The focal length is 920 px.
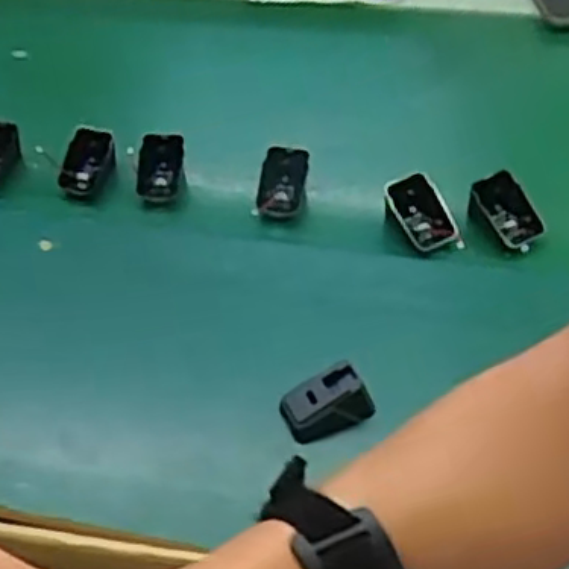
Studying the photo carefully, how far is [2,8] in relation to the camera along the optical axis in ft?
3.580

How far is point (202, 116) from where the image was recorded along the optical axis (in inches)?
40.67

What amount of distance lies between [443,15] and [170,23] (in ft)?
1.058

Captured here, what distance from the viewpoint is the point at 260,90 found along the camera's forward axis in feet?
3.380

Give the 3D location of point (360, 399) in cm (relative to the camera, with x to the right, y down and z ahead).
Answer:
(5.7, 8.8, 71.2)

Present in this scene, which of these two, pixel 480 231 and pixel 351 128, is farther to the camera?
pixel 351 128

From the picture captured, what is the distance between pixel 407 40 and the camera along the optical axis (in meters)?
1.075

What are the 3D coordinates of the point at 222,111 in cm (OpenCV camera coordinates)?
(-7.1, -19.6, 103.4)

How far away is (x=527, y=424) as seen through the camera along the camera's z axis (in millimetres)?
380

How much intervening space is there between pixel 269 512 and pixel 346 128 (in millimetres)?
741

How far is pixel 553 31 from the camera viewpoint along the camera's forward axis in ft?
3.605

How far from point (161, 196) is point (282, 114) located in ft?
0.725

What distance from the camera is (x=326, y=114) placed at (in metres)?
1.050

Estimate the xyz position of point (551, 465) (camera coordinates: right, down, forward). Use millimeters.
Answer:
(105, 72, 377)

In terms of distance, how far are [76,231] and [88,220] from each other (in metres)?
0.018

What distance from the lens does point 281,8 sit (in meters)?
1.107

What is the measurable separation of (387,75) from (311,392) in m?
0.478

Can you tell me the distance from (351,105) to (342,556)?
0.776 metres

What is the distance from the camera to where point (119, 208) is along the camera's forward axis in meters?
0.879

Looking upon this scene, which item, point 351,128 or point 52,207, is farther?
point 351,128
